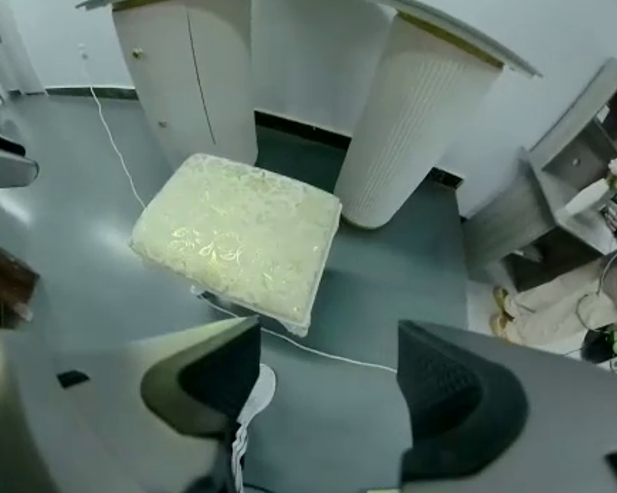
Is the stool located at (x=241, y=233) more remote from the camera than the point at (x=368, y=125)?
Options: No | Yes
No

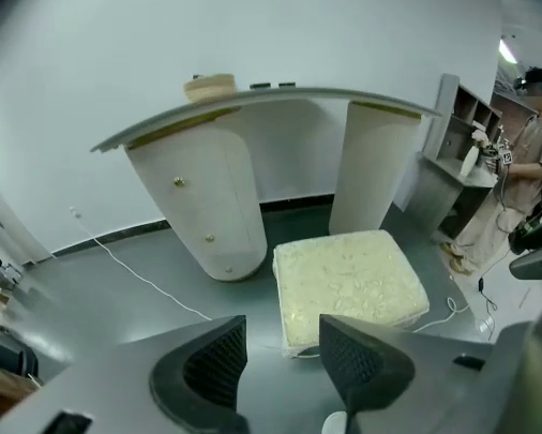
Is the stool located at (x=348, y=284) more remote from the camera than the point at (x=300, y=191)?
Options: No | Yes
No

